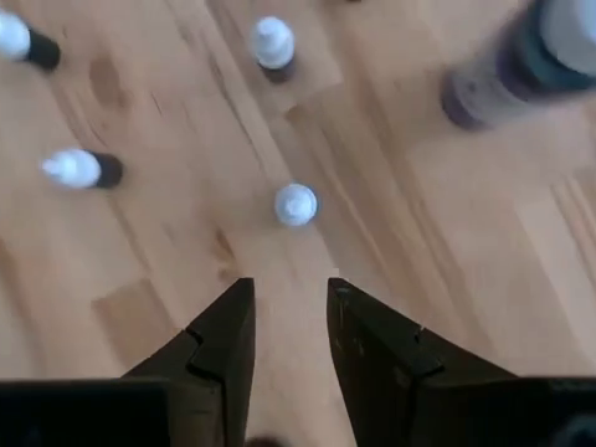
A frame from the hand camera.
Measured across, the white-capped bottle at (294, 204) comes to 1.8 centimetres.
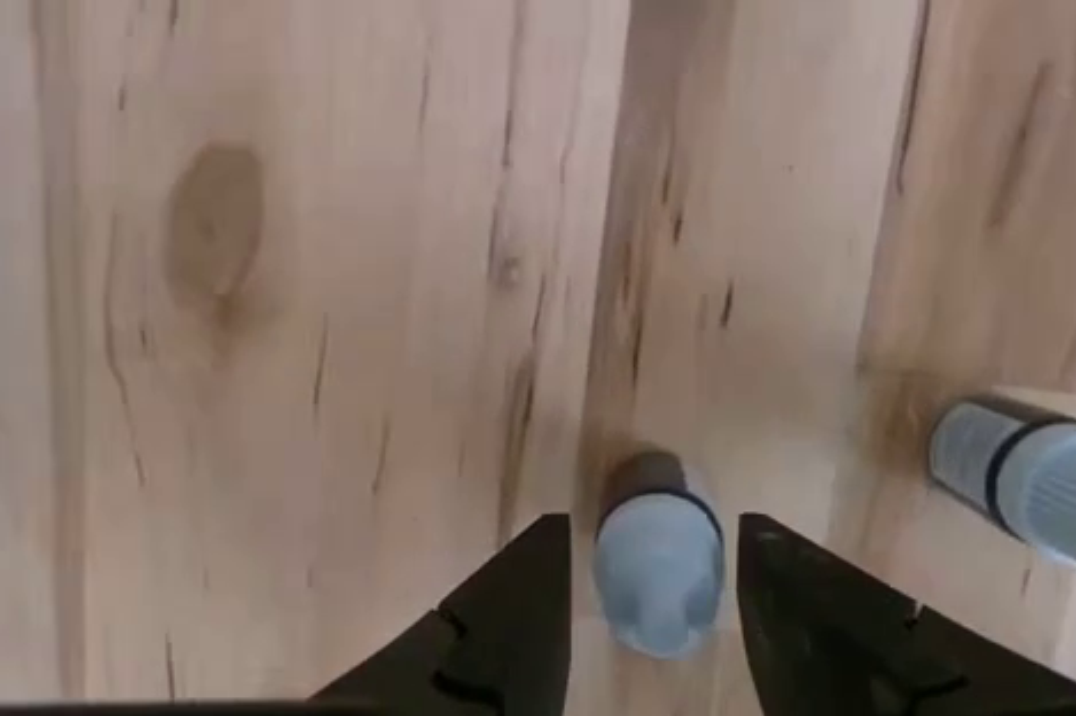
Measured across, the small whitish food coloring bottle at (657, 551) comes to 1.7 centimetres.
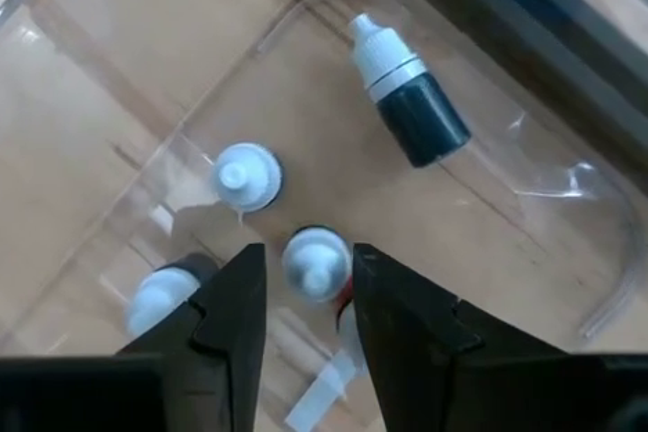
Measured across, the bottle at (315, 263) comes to 1.7 centimetres.
